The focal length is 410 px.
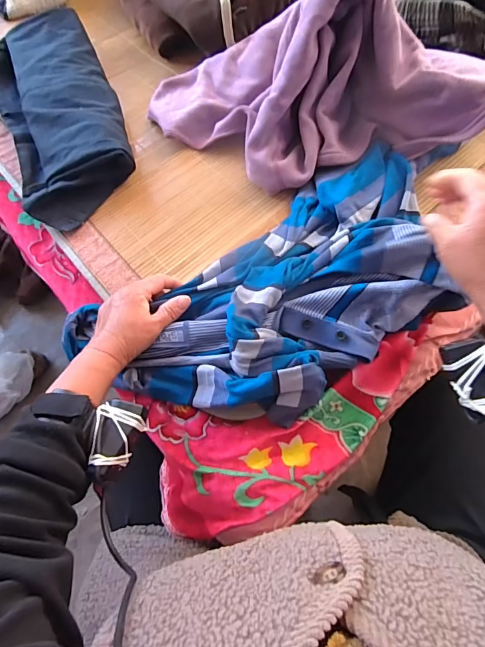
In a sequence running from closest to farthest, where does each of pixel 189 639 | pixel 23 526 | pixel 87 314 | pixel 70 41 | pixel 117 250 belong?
pixel 189 639, pixel 23 526, pixel 87 314, pixel 117 250, pixel 70 41

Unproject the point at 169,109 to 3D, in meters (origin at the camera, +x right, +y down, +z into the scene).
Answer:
(-0.110, -0.325, 0.617)

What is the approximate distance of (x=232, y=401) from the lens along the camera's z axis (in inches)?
15.76

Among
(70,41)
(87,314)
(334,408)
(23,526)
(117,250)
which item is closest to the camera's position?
(23,526)

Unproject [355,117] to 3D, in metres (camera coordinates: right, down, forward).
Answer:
(0.160, -0.291, 0.566)

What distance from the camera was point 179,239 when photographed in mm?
535

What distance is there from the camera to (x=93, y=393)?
38.8 cm

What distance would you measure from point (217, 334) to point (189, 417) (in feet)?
0.305

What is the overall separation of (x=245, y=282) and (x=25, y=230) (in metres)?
0.353

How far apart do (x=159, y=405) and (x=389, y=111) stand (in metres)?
0.465

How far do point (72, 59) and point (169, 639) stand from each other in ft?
2.531

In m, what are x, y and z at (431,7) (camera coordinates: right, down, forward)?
(0.281, -0.468, 0.593)

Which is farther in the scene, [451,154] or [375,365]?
[451,154]

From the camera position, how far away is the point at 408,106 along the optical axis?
0.500 metres

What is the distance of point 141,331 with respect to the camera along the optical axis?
0.419 meters

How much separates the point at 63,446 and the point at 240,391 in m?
0.160

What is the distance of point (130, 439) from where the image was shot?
375mm

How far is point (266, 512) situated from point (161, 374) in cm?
17.7

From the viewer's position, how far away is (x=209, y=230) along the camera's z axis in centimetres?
53.9

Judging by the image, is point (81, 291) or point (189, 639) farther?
point (81, 291)

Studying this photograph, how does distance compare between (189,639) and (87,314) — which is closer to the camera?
(189,639)

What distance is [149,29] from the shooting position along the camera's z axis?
2.320 feet

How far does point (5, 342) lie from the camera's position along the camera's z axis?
983 millimetres
